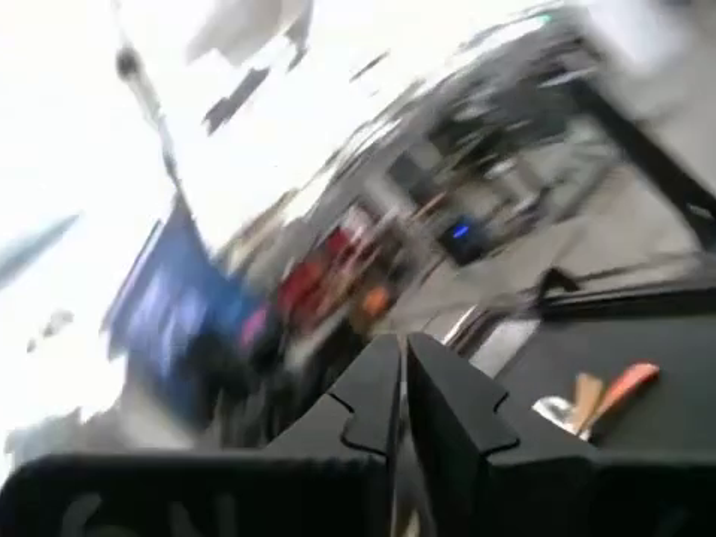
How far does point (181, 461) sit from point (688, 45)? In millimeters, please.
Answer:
Roughly 3955 mm.
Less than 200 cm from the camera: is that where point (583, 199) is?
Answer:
No
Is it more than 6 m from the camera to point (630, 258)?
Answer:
No
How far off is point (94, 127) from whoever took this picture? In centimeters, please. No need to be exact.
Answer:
Somewhere near 230 cm.
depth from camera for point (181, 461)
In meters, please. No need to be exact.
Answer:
Estimated at 0.03 m.
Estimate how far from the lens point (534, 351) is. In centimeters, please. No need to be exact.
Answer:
Point (534, 351) sits about 58 cm away.
